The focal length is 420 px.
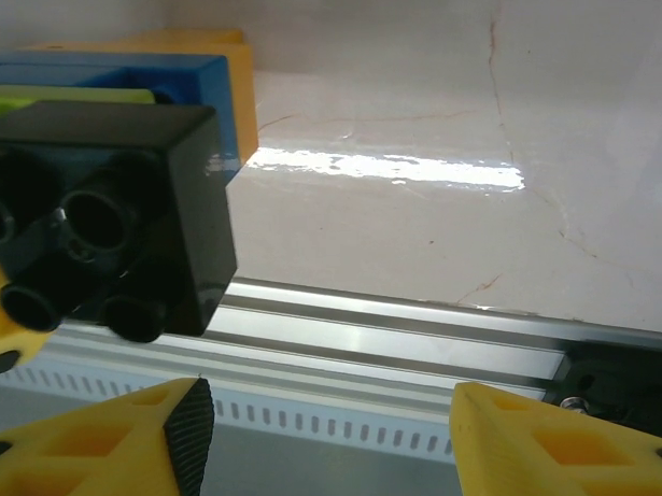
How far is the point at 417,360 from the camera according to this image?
236mm

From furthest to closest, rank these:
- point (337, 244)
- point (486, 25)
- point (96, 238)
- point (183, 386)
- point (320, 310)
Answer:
1. point (320, 310)
2. point (337, 244)
3. point (486, 25)
4. point (183, 386)
5. point (96, 238)

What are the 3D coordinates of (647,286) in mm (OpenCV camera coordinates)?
(141, 17, 188)

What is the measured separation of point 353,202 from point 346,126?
0.113 feet

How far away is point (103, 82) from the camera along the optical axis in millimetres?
84

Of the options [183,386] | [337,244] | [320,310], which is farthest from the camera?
[320,310]

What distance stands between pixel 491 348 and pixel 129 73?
20.4 centimetres

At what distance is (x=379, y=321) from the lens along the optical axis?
8.83 inches

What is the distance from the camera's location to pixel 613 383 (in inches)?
8.54

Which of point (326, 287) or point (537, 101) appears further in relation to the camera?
point (326, 287)

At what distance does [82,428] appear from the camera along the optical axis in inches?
2.77

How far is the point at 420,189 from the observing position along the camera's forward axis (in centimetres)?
18.0

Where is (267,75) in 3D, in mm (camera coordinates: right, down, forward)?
(-25, -67, 164)

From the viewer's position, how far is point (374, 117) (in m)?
0.166

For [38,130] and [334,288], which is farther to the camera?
[334,288]

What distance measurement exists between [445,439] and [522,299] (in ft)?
0.392

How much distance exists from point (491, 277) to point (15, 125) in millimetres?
186

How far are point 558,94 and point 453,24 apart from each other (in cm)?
4.5

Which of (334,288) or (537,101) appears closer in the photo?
(537,101)

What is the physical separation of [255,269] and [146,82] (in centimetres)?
13.5

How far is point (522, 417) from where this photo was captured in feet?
0.240

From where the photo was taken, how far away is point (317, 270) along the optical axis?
212 mm

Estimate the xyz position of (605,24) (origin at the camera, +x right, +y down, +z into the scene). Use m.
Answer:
(0.090, -0.073, 0.139)
